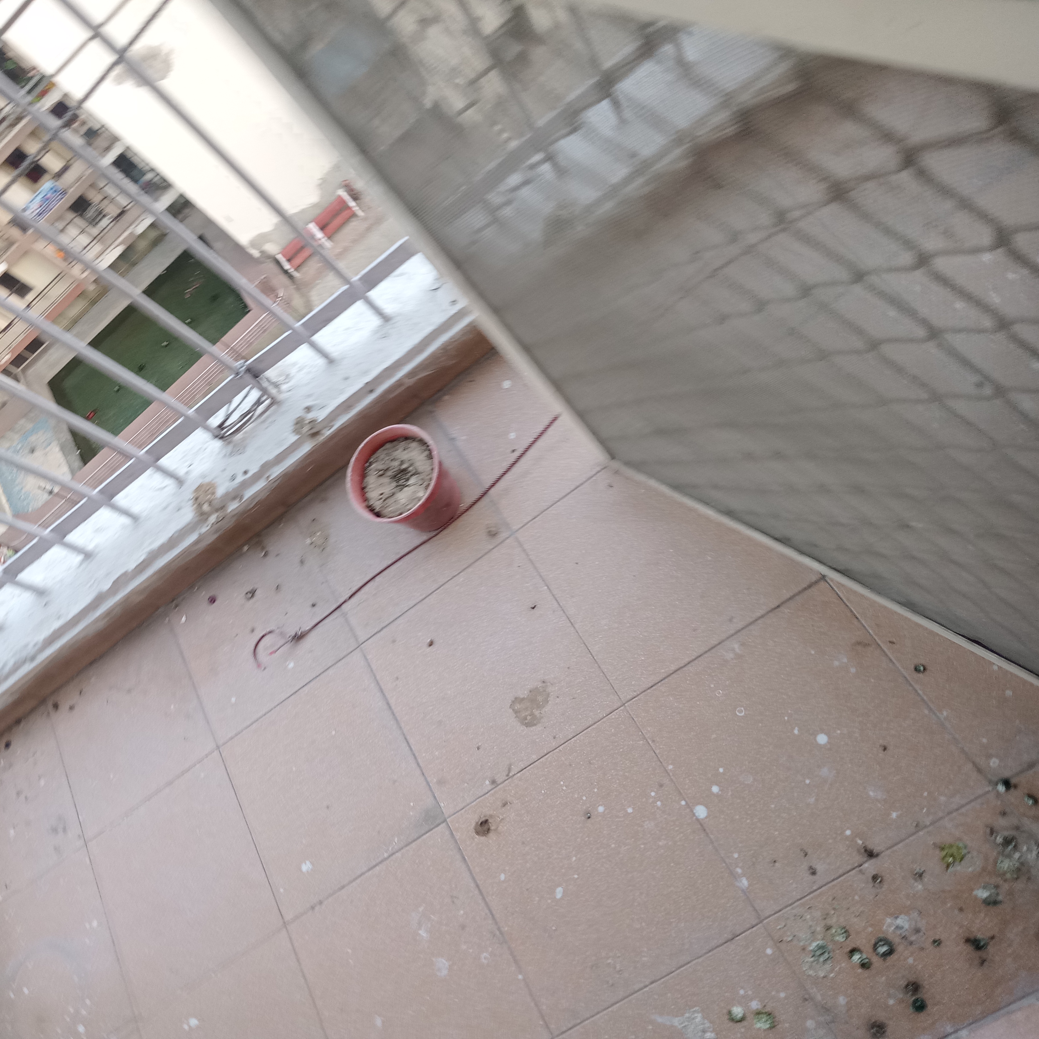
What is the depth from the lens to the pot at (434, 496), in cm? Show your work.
Edge pixels: (346, 488), (458, 488)
True size across the line of sight: about 17.0 cm
Apparent size = 458 - 346 = 112 px
Focal length: about 1120 px
Distance from the camera = focal length * true size / apparent size = 1120 * 17.0 / 112 = 170.0 cm
